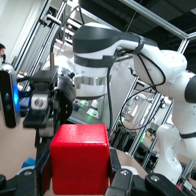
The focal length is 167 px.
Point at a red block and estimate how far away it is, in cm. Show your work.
Pixel: (79, 164)
Opposite edges: (50, 159), (109, 159)
Span in the image = 109 - 50 = 59 px
Real span: about 4.9 cm
Distance from the camera = focal length * real span / span in the image = 167 * 4.9 / 59 = 13.9 cm
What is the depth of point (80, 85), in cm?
43.5
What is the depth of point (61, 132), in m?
0.162
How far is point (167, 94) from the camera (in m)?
0.627
